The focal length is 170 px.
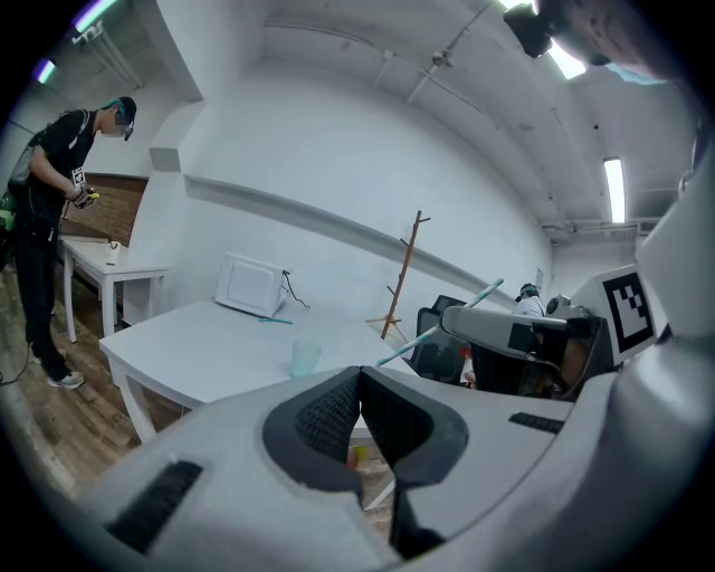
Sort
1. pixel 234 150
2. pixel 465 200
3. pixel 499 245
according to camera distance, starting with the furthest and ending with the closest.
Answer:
1. pixel 499 245
2. pixel 465 200
3. pixel 234 150

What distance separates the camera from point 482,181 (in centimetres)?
158.9

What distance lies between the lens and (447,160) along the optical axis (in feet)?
4.71

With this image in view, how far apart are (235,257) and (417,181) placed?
1551 millimetres

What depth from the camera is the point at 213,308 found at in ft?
2.00

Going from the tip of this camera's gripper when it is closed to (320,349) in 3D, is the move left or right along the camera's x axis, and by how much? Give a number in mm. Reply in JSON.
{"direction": "left", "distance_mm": 110}

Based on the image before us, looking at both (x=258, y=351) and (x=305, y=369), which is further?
(x=258, y=351)

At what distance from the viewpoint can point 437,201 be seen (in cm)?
143.7

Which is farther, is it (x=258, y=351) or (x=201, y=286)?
(x=201, y=286)

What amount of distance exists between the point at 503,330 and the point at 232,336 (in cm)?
66.8

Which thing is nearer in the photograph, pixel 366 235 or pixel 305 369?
pixel 305 369

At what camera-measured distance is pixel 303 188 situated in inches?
44.05

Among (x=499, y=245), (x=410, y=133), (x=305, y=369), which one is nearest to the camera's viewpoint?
(x=305, y=369)

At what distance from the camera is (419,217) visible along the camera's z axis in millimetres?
1230

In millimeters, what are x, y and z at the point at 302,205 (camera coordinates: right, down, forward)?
(-418, -605, 1163)

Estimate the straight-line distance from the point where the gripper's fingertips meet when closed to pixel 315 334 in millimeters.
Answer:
711

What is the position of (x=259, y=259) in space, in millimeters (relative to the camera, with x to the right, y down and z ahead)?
(-774, -202, 1213)

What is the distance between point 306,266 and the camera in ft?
4.32

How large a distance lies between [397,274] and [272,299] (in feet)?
3.67

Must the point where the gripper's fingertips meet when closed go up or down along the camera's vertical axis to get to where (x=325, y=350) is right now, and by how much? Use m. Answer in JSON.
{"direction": "down", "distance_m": 0.205}

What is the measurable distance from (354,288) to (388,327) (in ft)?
1.42

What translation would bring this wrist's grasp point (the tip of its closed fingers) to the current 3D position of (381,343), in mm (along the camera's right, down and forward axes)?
(126, 278, 811)

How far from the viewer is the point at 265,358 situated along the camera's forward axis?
1.470 feet

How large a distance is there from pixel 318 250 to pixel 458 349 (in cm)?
138.1

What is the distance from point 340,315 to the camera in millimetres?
1303

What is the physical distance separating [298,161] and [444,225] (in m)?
1.39

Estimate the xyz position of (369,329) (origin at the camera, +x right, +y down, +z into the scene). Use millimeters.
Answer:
(79, 308, 1158)
